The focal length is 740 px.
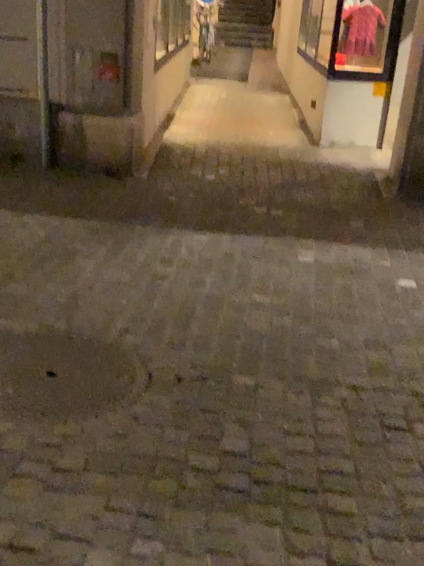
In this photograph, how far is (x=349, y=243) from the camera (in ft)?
14.8

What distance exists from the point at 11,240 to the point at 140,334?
4.43ft

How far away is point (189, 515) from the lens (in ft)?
6.49

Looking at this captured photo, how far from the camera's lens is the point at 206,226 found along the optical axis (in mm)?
4612

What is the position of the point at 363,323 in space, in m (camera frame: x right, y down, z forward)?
(0.69, 0.19, 3.39)

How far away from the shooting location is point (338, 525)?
1994mm

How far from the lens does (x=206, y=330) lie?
3201 mm

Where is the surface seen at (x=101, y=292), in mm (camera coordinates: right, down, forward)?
(-528, 45, 3531)

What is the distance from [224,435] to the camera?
240 centimetres

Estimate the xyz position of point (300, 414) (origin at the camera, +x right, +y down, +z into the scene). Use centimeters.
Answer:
(31, 46, 258)

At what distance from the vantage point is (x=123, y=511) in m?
1.96

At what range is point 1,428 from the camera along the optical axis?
231cm

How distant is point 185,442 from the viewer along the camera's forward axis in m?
2.33
